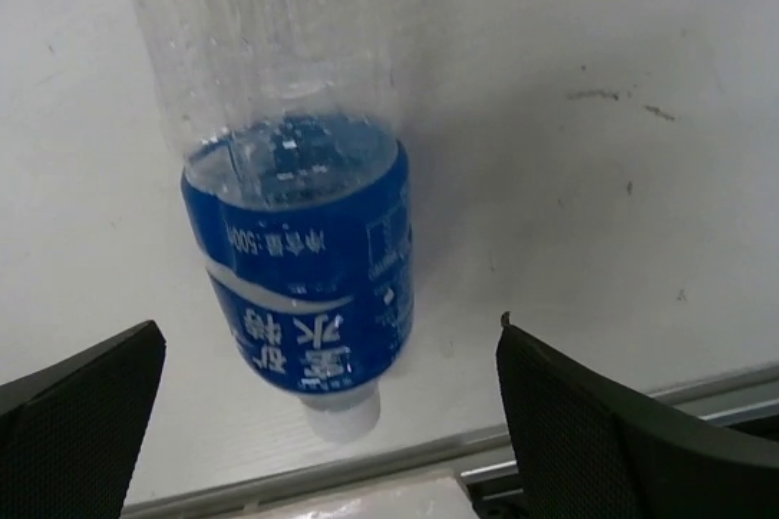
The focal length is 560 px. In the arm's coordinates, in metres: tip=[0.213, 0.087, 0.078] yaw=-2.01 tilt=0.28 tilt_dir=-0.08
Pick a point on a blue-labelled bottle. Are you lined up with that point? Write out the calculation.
Blue-labelled bottle: at (263, 16)
Going straight down, the gripper lands at: (331, 322)
Gap right in the image ≈ -0.027 m
Gap up in the image ≈ 0.066 m
Image right, in the arm's axes = (cos(yaw), sin(yaw)) = (cos(-2.01), sin(-2.01)) = (-0.425, -0.905)
Image up, in the arm's axes = (-sin(yaw), cos(yaw)) = (0.905, -0.425)
Move = gap right × image right + gap up × image up = -0.027 × (-0.425, -0.905) + 0.066 × (0.905, -0.425) = (0.071, -0.004) m
New position = tip + move = (0.213, 0.087) + (0.071, -0.004) = (0.284, 0.083) m
Distance to move = √(0.071² + (-0.004)²) = 0.071 m
Lined up (within 0.02 m)? 0.071 ≥ 0.02, so no
